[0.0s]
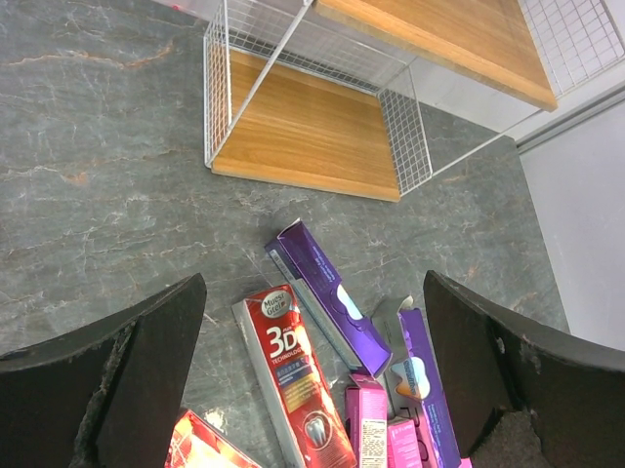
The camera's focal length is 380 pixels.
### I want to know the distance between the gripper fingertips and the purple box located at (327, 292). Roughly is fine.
277 millimeters.

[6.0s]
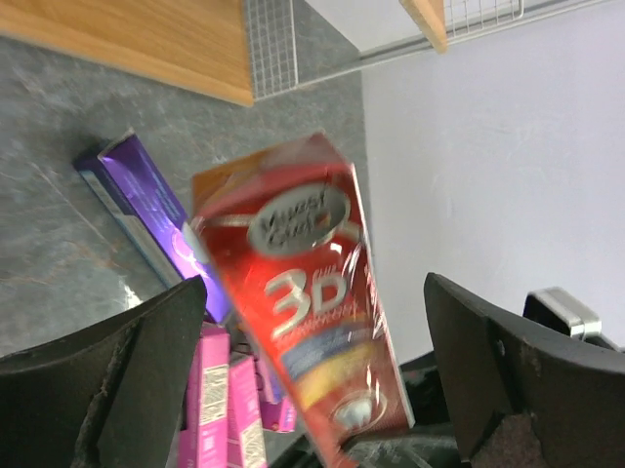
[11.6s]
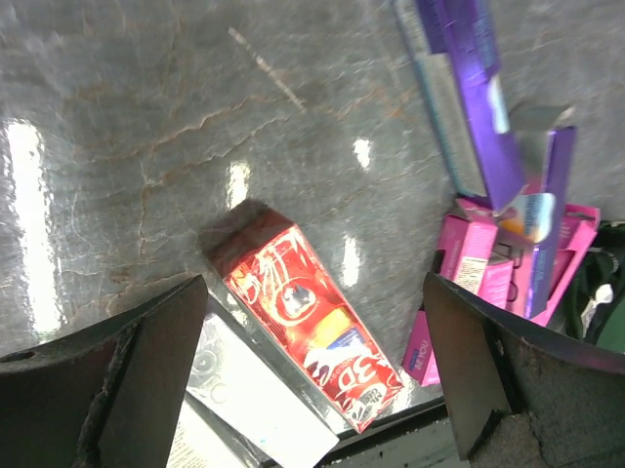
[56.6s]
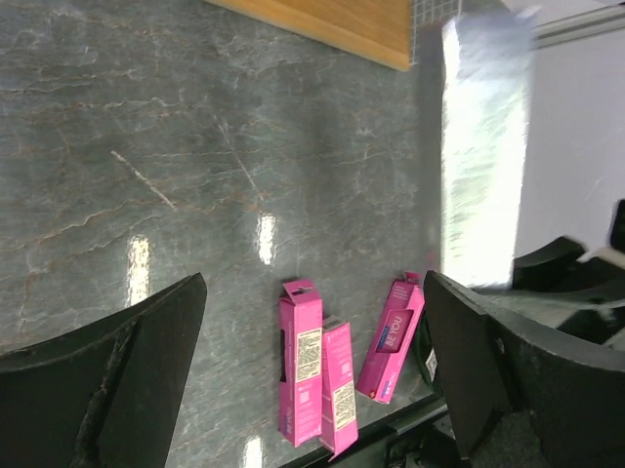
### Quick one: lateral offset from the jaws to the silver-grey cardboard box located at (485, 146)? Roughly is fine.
86 millimeters right.

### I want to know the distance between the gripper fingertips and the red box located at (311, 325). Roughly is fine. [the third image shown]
121 millimeters.

